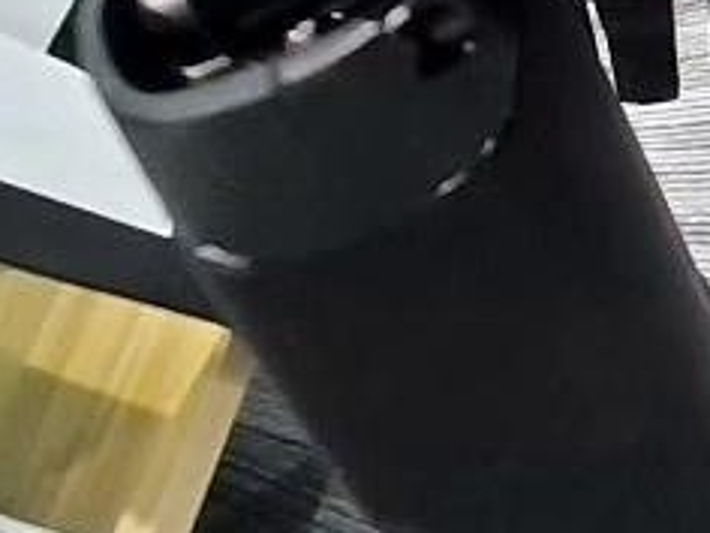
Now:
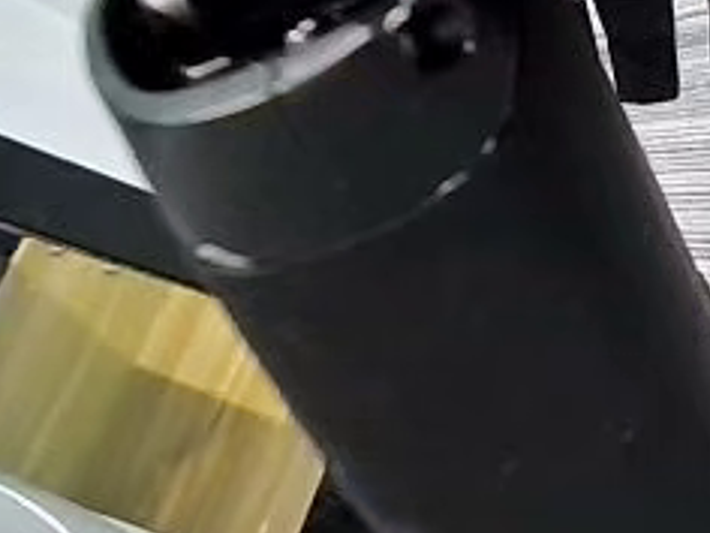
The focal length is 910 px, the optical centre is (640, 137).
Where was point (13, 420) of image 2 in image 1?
out of view
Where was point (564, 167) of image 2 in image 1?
on the gripper
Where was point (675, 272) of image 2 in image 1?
on the gripper
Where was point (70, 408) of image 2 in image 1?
out of view
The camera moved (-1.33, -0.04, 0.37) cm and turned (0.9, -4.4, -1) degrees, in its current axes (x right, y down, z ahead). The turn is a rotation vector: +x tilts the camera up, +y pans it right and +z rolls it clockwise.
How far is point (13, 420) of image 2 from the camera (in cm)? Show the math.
In image 1: out of view, so can't triangulate
Estimated depth ~ 53.8 cm
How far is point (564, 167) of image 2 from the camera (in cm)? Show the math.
In image 1: it moves with the camera, so can't triangulate
Estimated depth ~ 6.5 cm
